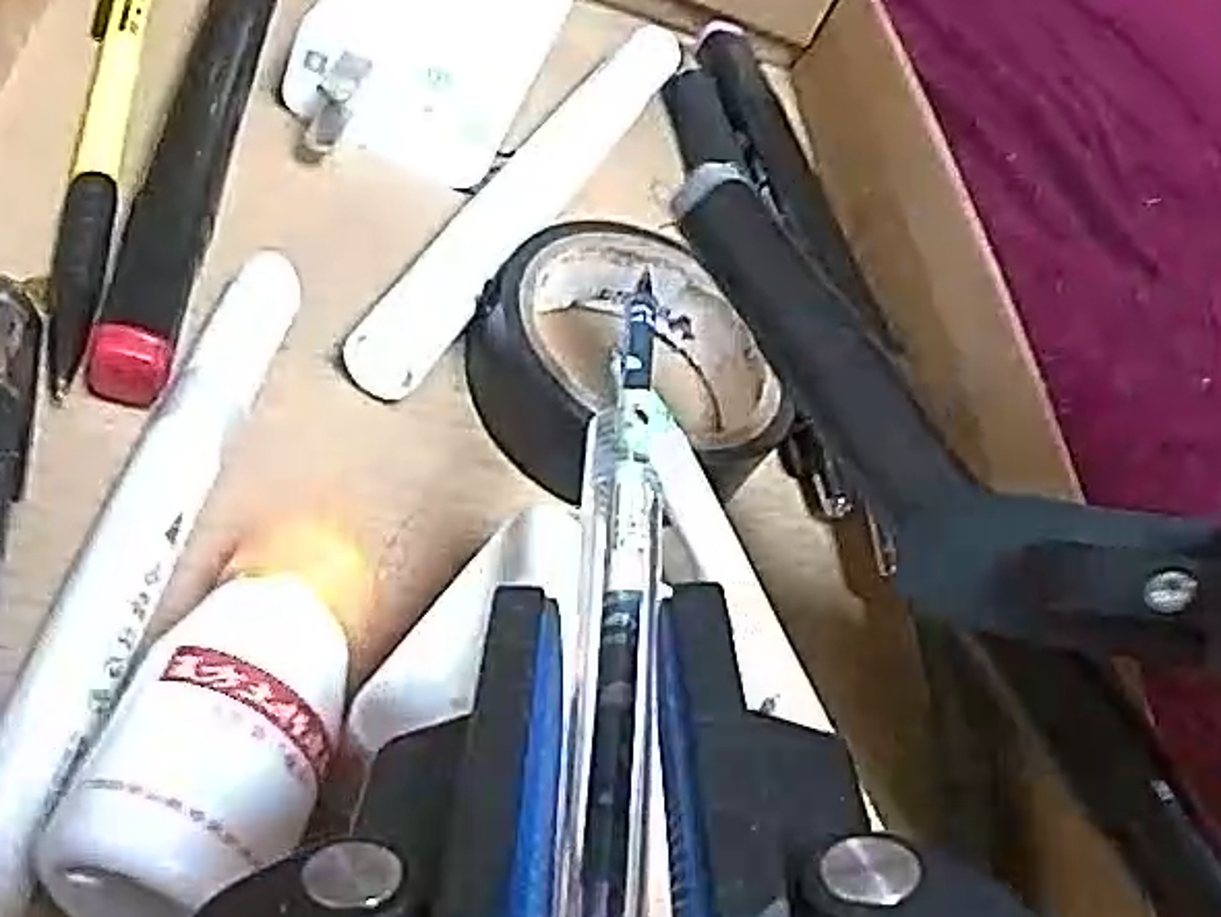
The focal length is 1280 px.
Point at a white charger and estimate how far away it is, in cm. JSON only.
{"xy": [431, 52], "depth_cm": 25.0}
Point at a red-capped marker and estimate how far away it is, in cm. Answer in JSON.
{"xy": [191, 154], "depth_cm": 22.5}
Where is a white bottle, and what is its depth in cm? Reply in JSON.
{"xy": [210, 737], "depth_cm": 13.7}
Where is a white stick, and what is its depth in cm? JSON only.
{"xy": [514, 218], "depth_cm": 24.3}
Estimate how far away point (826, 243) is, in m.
0.28
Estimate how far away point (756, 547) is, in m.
0.23
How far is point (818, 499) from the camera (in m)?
0.24
